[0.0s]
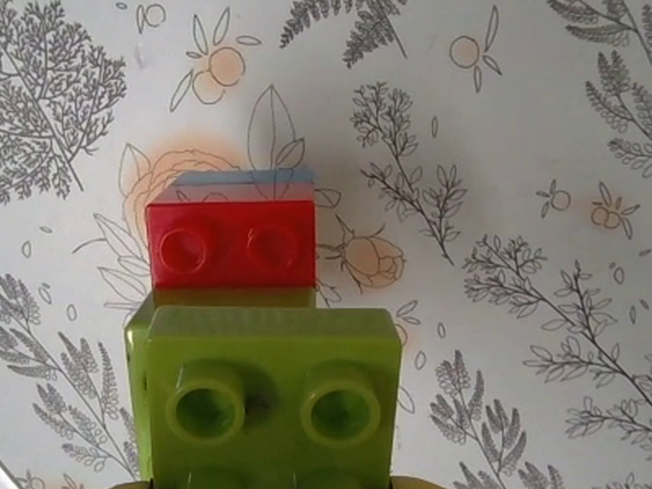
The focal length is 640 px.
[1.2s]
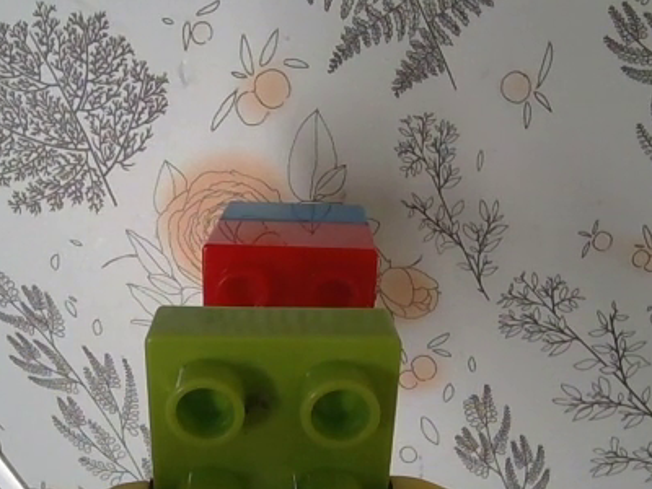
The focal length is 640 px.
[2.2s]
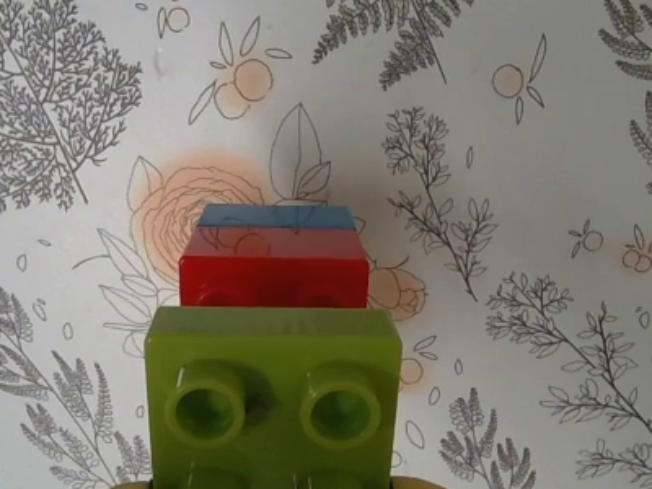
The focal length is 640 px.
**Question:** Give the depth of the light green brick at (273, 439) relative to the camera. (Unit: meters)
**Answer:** 0.080 m.

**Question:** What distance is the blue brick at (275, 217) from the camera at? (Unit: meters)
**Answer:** 0.128 m.

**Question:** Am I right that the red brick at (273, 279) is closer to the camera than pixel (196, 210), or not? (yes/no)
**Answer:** Yes.

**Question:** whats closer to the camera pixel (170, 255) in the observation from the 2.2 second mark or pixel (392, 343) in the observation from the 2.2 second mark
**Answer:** Pixel (392, 343) in the observation from the 2.2 second mark.

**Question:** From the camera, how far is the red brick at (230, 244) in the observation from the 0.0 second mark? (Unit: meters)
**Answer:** 0.117 m.

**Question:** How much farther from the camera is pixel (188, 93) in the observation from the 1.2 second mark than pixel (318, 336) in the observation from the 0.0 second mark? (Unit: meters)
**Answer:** 0.102 m.

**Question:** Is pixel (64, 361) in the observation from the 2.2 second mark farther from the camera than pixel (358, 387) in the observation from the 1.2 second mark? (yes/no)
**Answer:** Yes.

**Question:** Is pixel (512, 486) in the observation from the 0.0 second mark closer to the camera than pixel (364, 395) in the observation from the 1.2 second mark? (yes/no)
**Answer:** No.

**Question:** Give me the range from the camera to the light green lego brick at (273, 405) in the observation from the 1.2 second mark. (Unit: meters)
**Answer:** 0.080 m.

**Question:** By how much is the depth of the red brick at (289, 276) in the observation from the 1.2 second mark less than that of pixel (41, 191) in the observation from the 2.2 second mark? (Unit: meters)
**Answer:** 0.059 m.

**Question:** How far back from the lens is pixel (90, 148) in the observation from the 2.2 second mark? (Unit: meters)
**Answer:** 0.172 m.

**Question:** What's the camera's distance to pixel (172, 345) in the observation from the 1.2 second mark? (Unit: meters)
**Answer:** 0.078 m.

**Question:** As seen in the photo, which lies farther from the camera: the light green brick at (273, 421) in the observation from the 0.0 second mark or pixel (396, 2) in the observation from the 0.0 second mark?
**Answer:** Pixel (396, 2) in the observation from the 0.0 second mark.

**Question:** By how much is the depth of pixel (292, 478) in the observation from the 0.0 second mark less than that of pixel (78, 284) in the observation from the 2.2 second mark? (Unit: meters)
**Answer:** 0.102 m.

